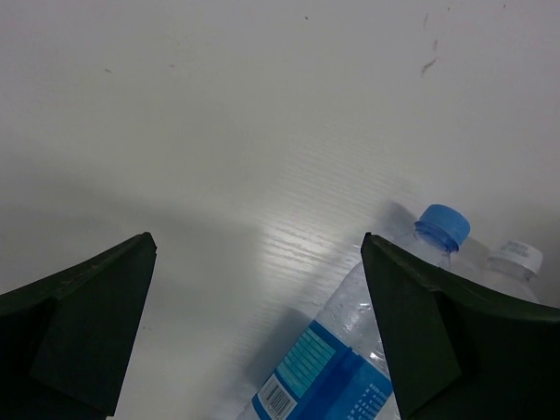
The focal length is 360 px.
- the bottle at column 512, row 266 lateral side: Right
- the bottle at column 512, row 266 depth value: 26.0 cm
